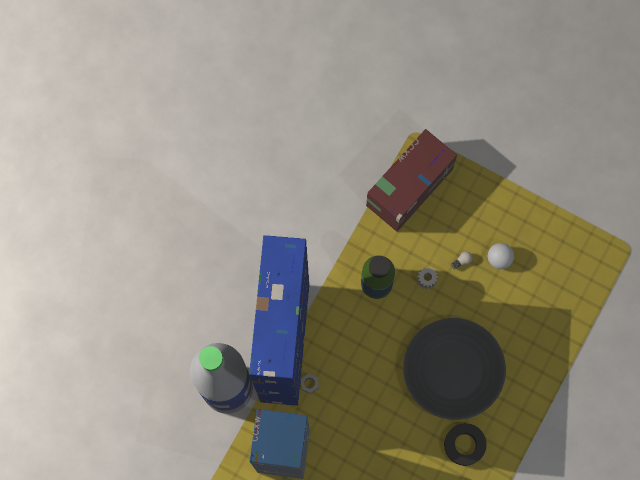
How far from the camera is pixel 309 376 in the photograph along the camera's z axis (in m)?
2.070

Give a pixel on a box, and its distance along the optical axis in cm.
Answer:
(411, 180), 207.2 cm

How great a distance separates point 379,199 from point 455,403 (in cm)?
32.3

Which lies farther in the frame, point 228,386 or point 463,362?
point 463,362

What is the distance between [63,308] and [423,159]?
0.589 m

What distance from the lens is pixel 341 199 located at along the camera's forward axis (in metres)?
2.149

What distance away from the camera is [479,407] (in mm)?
2051

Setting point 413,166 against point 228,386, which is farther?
point 413,166

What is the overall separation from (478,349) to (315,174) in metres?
0.369

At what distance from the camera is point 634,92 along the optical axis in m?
2.186

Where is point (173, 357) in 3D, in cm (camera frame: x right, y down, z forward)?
(-22.0, 17.7, 209.3)

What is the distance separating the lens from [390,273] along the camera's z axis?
2017 mm

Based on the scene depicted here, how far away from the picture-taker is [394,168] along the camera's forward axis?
207.6 cm

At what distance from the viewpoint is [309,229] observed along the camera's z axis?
2.138 meters

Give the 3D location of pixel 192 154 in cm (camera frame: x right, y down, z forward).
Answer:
(-19.9, -13.3, 216.7)

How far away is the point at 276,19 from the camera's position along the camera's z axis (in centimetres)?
221.9

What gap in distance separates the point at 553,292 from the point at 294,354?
0.508 m

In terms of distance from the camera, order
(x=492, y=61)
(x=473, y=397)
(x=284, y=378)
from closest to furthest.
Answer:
1. (x=284, y=378)
2. (x=473, y=397)
3. (x=492, y=61)
